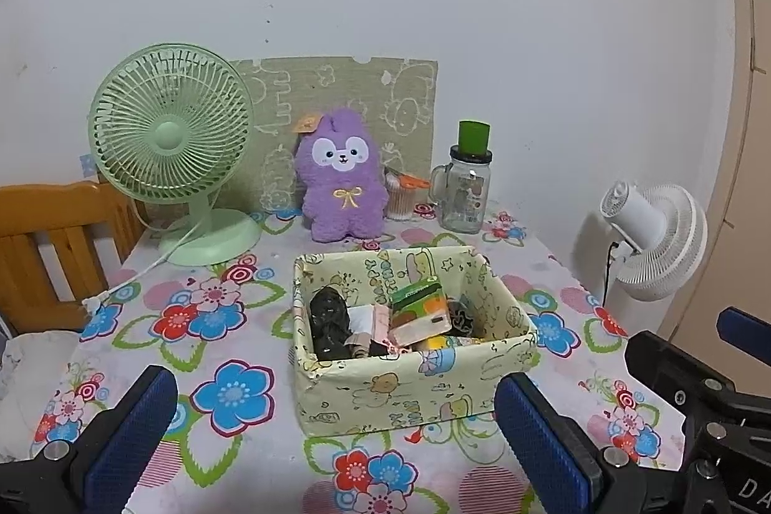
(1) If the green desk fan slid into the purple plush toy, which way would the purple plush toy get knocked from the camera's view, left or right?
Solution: Right.
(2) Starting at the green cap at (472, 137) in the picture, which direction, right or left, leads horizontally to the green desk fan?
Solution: Left.
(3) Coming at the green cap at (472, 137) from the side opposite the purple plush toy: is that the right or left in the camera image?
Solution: Right.
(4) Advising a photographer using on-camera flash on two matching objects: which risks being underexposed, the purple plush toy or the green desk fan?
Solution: The purple plush toy.
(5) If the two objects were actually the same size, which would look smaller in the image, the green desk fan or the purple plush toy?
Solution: The purple plush toy.
